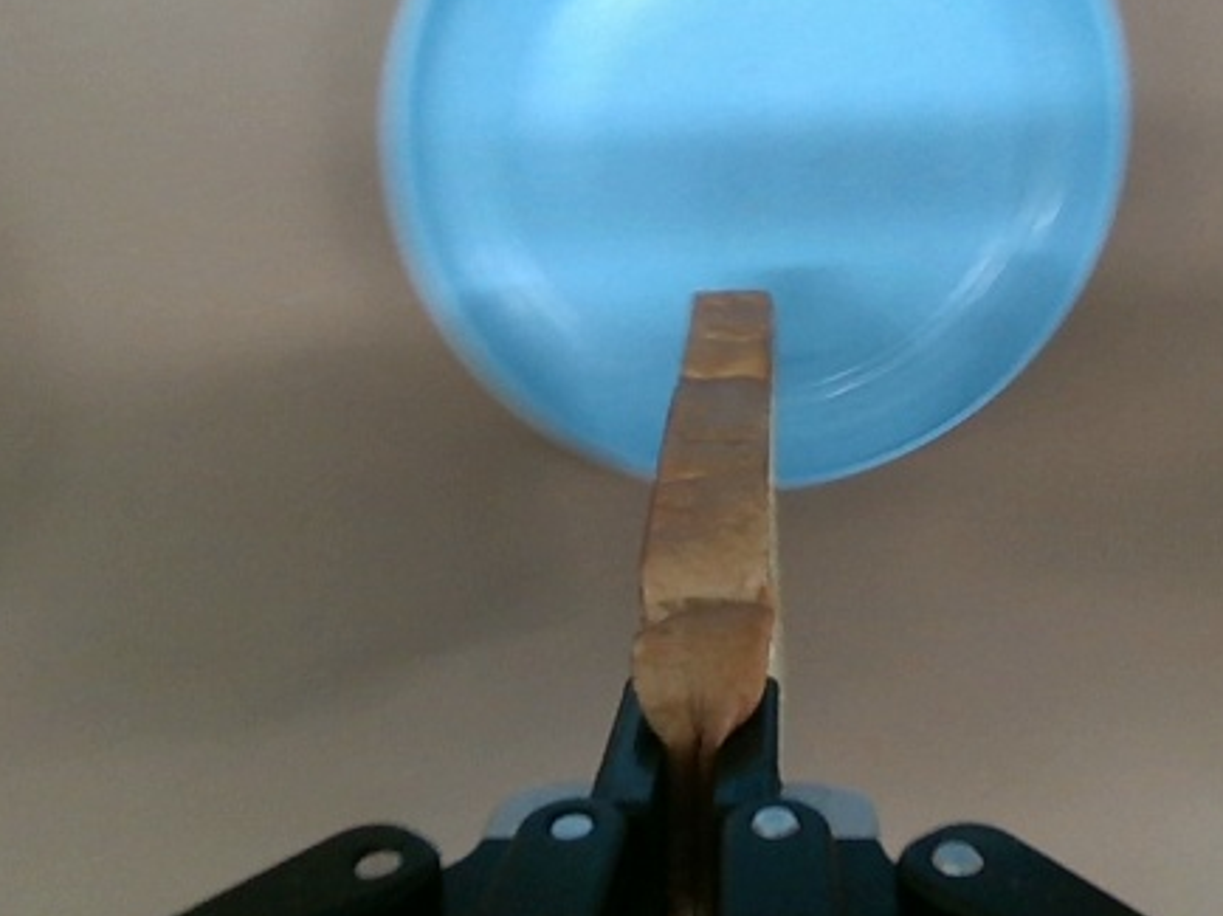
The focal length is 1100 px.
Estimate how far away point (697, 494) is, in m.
0.16
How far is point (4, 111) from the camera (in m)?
0.29
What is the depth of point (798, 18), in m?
0.30
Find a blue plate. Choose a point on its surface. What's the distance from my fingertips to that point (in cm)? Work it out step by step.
Where the fingertips would meet: pixel (698, 740), depth ≈ 16.4 cm
Blue plate: pixel (767, 21), depth ≈ 30.0 cm
Ahead = object depth - fingertip depth = 30.0 - 16.4 = 13.6 cm
Right of the fingertips ≈ 1.1 cm
Down from the fingertips ≈ -14.7 cm
Distance = sqrt(ahead^2 + right^2 + down^2) = sqrt(13.6^2 + 1.1^2 + (-14.7)^2) = 20.1 cm
